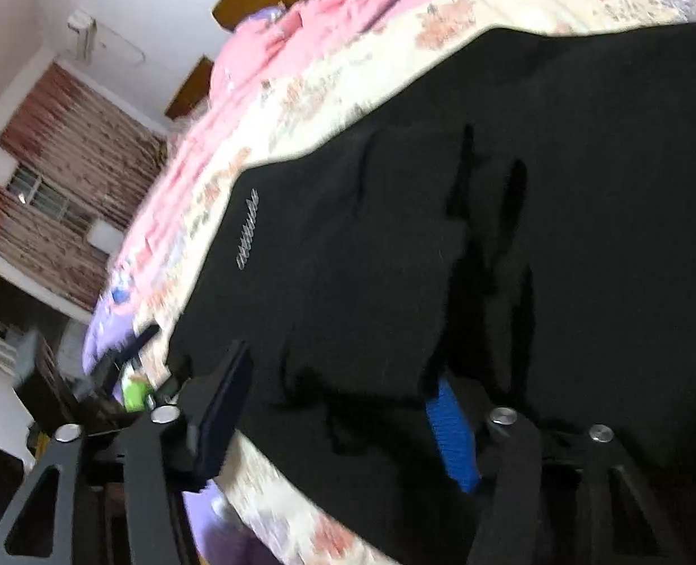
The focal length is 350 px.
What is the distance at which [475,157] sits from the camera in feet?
0.523

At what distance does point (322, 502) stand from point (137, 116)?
191.81 inches

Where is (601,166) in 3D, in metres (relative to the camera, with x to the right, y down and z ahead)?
(0.111, -0.048, 0.115)

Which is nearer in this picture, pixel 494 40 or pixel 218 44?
pixel 494 40

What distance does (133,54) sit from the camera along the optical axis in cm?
244.2

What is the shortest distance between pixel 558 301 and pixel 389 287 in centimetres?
6.7

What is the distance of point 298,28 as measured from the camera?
1.202 meters

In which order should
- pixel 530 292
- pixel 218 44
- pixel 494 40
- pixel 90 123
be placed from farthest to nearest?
pixel 90 123
pixel 218 44
pixel 494 40
pixel 530 292

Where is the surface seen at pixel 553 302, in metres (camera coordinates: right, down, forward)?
(0.079, 0.008, 0.116)

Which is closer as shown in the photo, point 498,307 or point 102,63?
point 498,307

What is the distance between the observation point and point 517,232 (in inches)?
5.47

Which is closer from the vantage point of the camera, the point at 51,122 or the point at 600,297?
the point at 600,297

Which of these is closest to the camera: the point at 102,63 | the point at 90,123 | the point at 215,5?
the point at 215,5

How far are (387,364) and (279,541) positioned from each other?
0.152 meters

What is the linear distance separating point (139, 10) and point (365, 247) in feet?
10.959

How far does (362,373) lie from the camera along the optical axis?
4.87 inches

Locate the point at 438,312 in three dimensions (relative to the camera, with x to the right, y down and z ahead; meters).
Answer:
(0.030, 0.010, 0.113)

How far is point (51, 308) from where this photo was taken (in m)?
3.103

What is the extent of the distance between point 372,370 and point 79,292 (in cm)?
457.4

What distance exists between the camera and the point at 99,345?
77.9 cm

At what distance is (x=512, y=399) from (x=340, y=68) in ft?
1.563

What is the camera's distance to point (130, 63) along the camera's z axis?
259.9 cm

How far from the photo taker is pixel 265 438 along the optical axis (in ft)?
0.632
